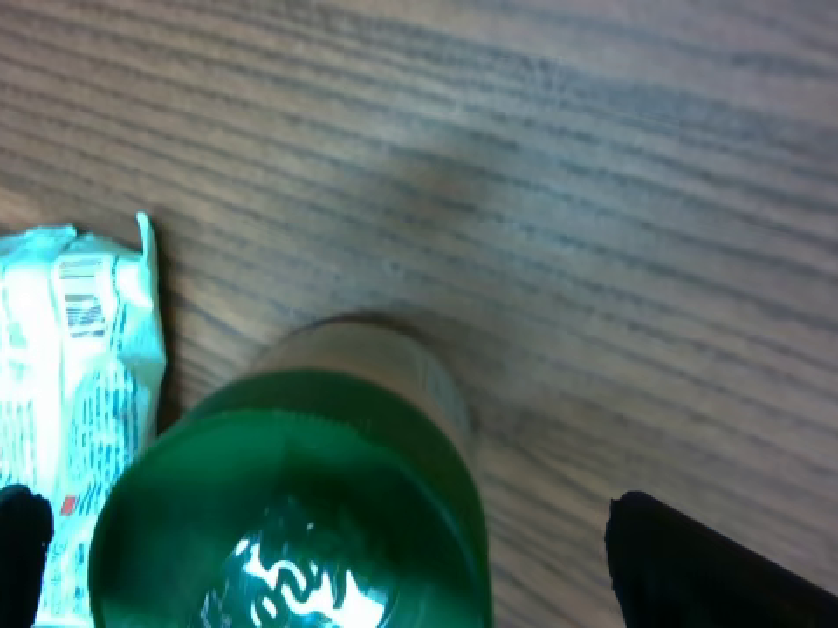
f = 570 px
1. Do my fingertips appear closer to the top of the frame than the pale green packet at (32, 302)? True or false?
False
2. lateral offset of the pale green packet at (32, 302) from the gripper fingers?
Left: 8.7cm
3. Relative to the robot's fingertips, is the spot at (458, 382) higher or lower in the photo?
Higher
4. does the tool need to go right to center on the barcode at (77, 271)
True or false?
False
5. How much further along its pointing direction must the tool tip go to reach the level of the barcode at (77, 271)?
7.4cm
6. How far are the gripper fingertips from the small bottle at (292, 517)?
1.4cm
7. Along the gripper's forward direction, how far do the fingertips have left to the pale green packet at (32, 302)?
7.3cm
